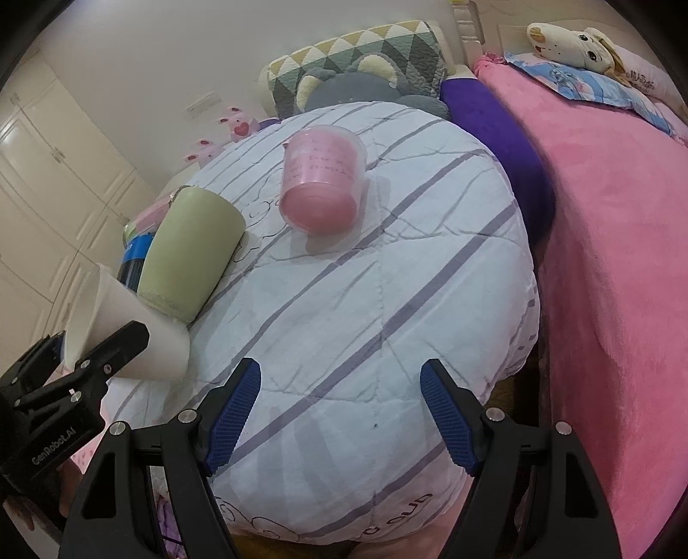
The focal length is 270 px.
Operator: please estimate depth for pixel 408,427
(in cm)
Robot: ~11.2 centimetres
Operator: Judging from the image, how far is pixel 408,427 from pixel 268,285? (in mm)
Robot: ~133 millimetres
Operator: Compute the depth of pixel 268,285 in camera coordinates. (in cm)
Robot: ~18.9 centimetres
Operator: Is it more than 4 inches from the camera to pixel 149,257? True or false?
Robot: true
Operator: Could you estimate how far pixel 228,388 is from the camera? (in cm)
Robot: ~8.8 centimetres
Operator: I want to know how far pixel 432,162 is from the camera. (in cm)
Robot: ~19.0 centimetres
